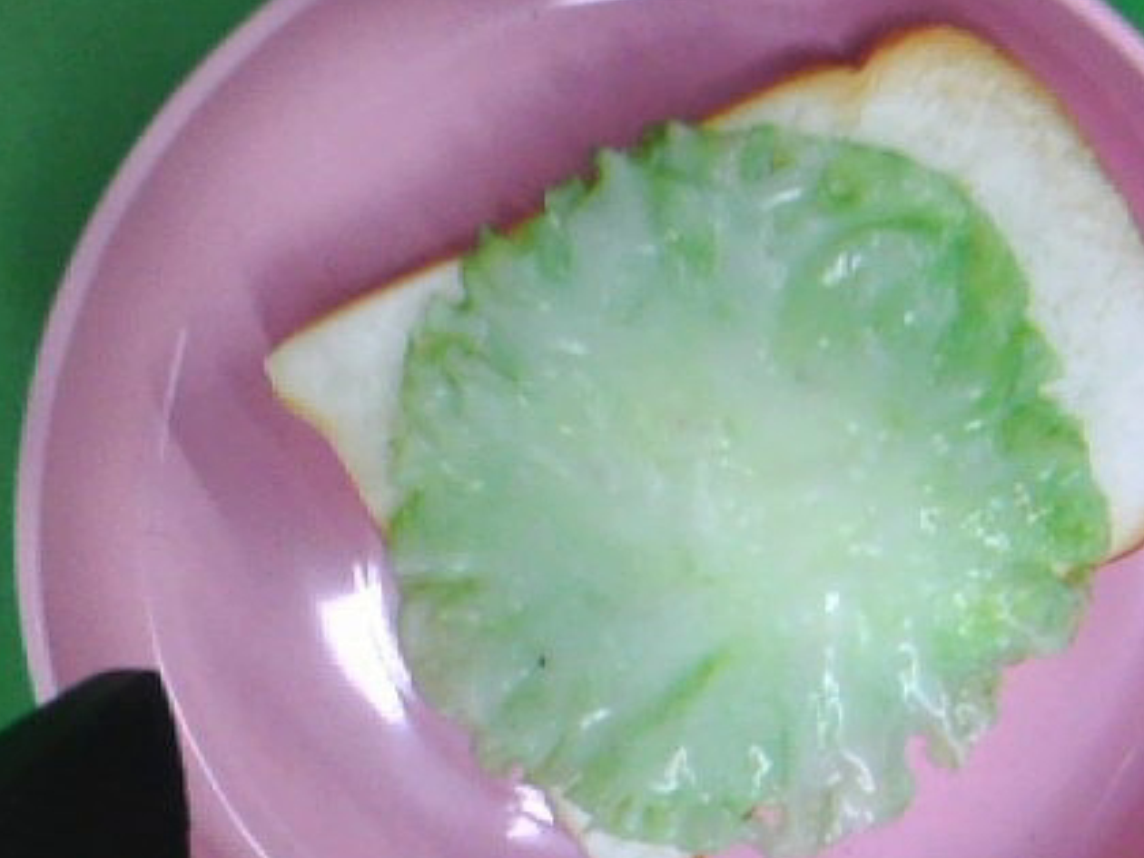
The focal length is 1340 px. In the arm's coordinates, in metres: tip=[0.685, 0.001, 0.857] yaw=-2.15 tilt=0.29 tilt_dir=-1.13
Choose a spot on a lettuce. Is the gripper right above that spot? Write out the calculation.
Lettuce: pixel (750, 497)
Going straight down, the gripper lands at: (622, 540)
Gap right in the image ≈ 0.020 m
Gap up in the image ≈ 0.006 m
Image right, in the arm's axes = (cos(yaw), sin(yaw)) = (cos(-2.15), sin(-2.15)) = (-0.547, -0.837)
Image up, in the arm's axes = (-sin(yaw), cos(yaw)) = (0.837, -0.547)
Move = gap right * image right + gap up * image up = 0.020 * (-0.547, -0.837) + 0.006 * (0.837, -0.547) = (-0.006, -0.020) m
New position = tip + move = (0.685, 0.001) + (-0.006, -0.020) = (0.679, -0.019) m
Distance to move = sqrt((-0.006)^2 + (-0.020)^2) = 0.021 m
Lined up (within 0.02 m)? 0.021 >= 0.02, so no
